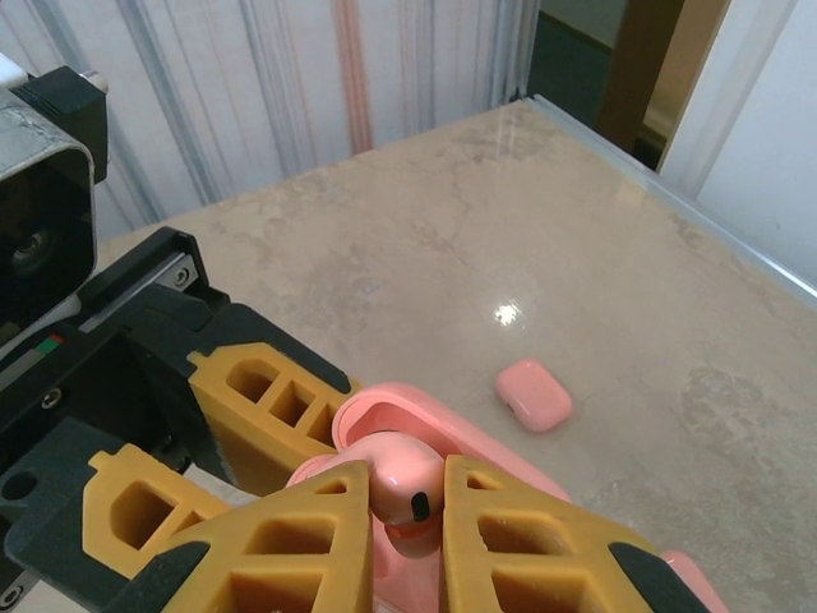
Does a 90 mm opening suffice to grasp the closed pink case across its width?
yes
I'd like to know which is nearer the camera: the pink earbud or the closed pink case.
the pink earbud
